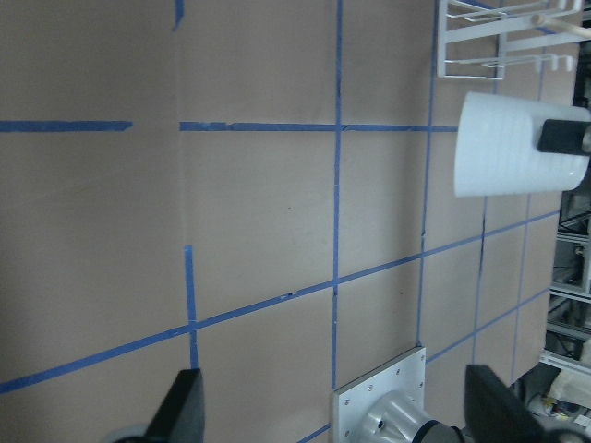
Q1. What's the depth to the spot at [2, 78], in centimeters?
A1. 36.7

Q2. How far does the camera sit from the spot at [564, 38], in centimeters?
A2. 80.2

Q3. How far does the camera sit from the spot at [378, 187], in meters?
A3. 0.717

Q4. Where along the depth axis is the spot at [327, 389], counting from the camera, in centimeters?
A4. 70.2

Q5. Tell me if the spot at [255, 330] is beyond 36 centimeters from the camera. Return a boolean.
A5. true

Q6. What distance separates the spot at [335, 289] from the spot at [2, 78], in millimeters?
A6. 501

